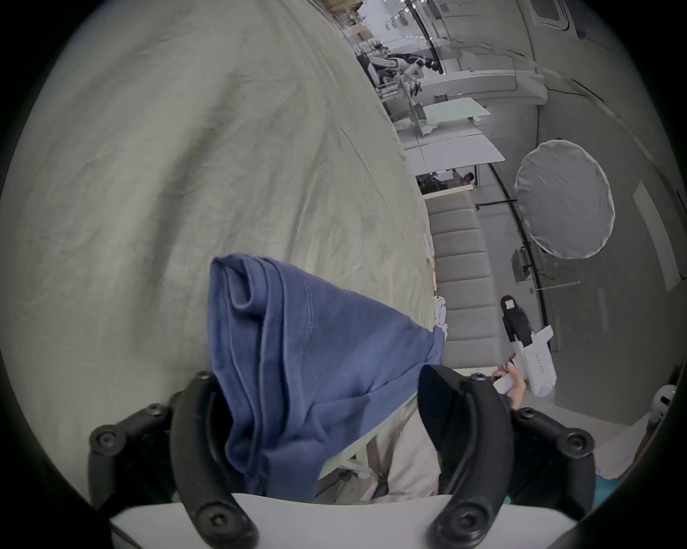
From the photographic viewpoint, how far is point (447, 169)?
241.3cm

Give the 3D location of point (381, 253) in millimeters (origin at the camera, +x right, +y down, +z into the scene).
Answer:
(49, -28, 257)

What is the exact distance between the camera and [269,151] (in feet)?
0.337

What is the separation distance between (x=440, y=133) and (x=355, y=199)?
4.133 metres

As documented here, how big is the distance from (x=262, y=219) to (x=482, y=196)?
967.3cm

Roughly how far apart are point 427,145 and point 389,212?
3.654 metres

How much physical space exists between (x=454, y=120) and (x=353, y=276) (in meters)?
4.700

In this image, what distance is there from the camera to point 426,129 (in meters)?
2.915

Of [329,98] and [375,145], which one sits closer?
[329,98]

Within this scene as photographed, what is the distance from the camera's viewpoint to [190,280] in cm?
6.3

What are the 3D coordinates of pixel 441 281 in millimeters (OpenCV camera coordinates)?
(565, 35, 1096)

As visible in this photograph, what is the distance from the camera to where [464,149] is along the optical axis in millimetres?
2441

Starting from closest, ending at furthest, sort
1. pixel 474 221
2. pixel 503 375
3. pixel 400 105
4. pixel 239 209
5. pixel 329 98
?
pixel 239 209
pixel 329 98
pixel 503 375
pixel 474 221
pixel 400 105

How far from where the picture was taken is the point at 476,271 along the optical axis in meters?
1.008

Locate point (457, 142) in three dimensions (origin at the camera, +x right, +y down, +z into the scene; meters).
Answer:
(1.908, -2.226, 2.593)

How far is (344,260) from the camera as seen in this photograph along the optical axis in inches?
6.71

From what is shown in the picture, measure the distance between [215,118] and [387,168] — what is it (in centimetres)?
38.5

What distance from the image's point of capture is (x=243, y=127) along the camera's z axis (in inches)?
3.32

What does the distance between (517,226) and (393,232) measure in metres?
8.356

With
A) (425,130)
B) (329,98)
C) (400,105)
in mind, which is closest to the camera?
(329,98)

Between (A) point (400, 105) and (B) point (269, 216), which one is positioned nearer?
(B) point (269, 216)

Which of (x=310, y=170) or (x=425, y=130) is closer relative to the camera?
(x=310, y=170)

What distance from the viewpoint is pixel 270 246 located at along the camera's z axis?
102 mm
